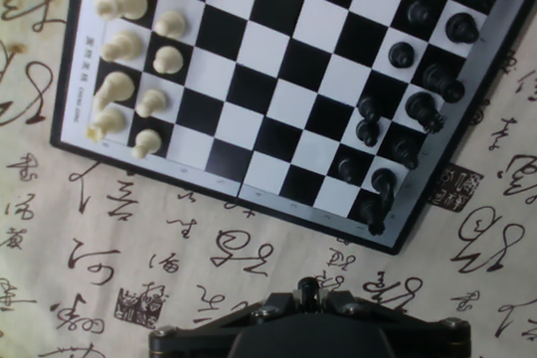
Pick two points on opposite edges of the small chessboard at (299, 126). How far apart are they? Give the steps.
Actual size ~ 23.1 cm
Edge pixels: (53, 126), (463, 126)
Size in pixels = 463 - 53 = 410 px
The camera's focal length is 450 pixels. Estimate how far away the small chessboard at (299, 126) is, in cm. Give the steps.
Distance = focal length * actual size / size in pixels = 450 * 23.1 / 410 = 25.4 cm
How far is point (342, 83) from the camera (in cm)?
24.3
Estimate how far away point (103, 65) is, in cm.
23.8
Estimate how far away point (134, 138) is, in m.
0.255
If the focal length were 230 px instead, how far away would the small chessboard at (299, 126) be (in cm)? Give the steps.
Distance = focal length * actual size / size in pixels = 230 * 23.1 / 410 = 13.0 cm
